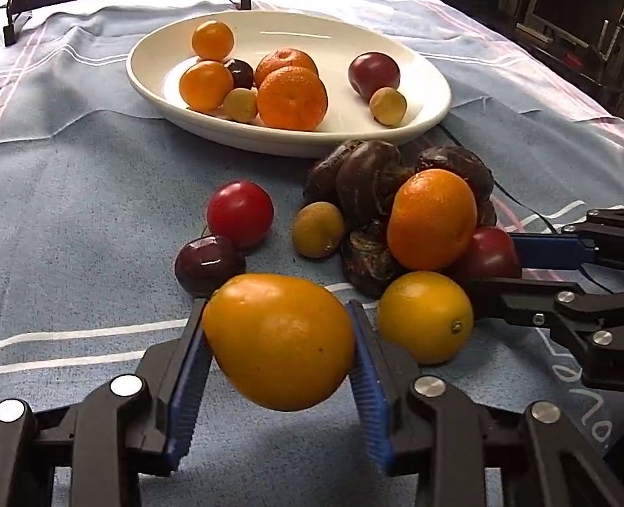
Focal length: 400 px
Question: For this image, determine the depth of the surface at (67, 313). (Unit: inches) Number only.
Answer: 5.8

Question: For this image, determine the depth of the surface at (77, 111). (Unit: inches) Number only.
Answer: 9.2

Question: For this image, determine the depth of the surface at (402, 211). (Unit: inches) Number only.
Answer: 6.1

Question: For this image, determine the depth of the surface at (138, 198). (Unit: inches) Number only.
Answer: 7.8

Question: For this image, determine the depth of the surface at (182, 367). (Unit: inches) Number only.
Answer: 3.4

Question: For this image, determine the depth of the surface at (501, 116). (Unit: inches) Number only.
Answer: 12.8

